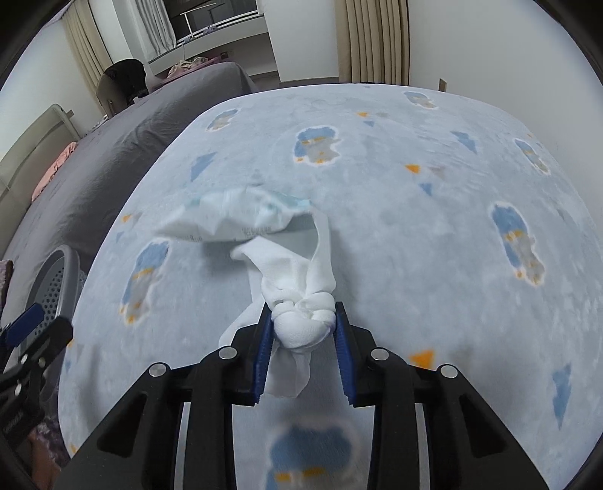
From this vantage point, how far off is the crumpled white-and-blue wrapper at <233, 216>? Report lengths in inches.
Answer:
5.5 inches
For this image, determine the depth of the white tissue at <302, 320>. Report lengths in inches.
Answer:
3.8 inches
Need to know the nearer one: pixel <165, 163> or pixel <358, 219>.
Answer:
pixel <358, 219>
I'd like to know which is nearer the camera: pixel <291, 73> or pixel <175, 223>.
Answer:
pixel <175, 223>
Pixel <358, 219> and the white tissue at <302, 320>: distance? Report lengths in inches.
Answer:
4.1 inches
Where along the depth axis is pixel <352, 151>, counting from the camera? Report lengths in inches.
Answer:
8.7 inches
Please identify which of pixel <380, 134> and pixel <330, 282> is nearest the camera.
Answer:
pixel <330, 282>
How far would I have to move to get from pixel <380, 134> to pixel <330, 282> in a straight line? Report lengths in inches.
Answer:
8.3 inches
